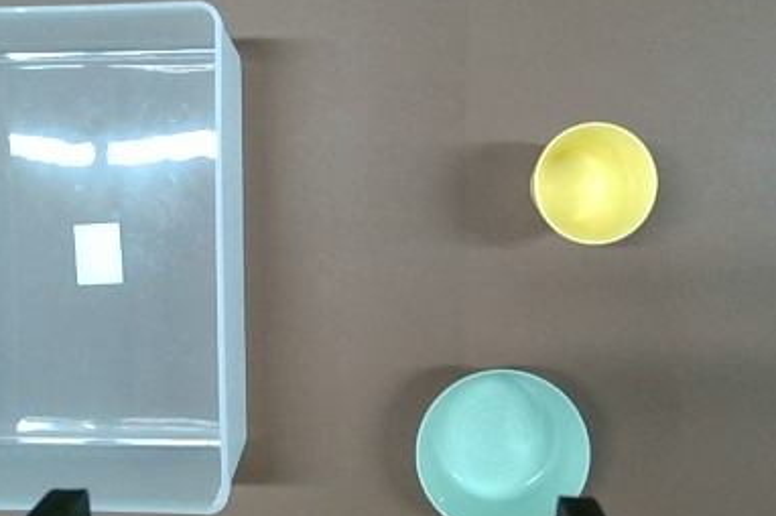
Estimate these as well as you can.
Disregarding distance from the camera, which is smaller: the yellow cup or the mint-green bowl at x=502, y=454? Return JSON.
Answer: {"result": "yellow cup"}
For reaching the mint-green bowl at x=502, y=454, does the yellow cup go up or down in the picture? Return JSON.
Answer: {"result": "down"}
answer left or right: which way must the yellow cup move to be horizontally centred in the image? Return JSON.
Answer: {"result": "left"}
